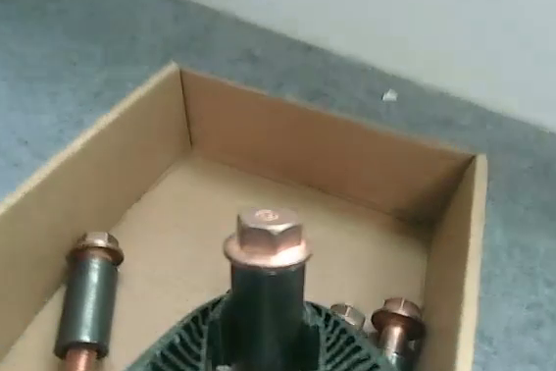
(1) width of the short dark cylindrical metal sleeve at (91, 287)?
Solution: 0.7 inches
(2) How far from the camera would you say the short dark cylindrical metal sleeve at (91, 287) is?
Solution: 6.5 inches
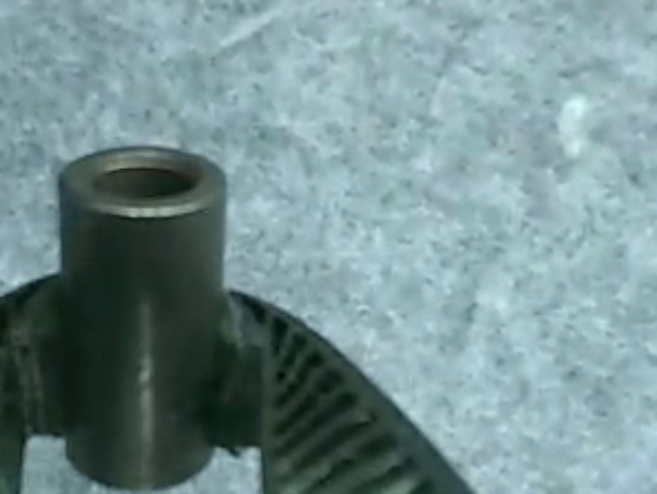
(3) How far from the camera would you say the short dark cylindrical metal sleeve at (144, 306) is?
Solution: 4.1 inches
